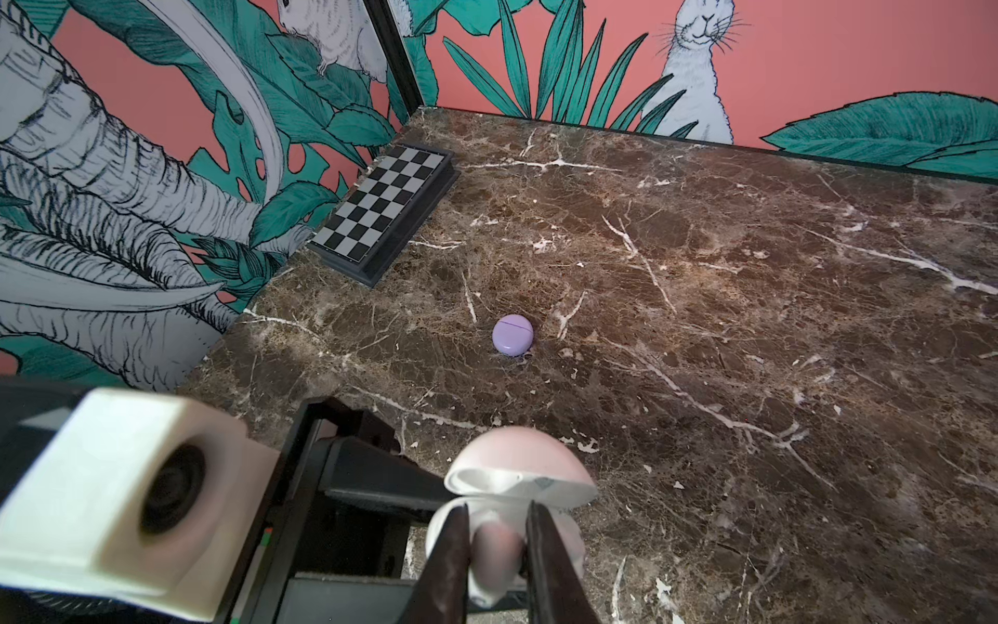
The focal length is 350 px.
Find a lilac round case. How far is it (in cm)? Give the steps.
Pixel: (514, 330)
Edges: (492, 335), (533, 335)
Apparent size = 533 - 492 = 41 px
Actual size: about 4.8 cm
Distance from the camera = focal length * actual size / apparent size = 350 * 4.8 / 41 = 41.0 cm
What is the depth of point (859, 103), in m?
0.438
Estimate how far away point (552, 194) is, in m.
0.539
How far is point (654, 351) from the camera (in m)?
0.390
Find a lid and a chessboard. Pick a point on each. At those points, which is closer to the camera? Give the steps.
Lid: pixel (514, 462), depth: about 10.7 cm
Chessboard: pixel (372, 224), depth: about 53.8 cm
Depths: 10.7 < 53.8
Closer: lid
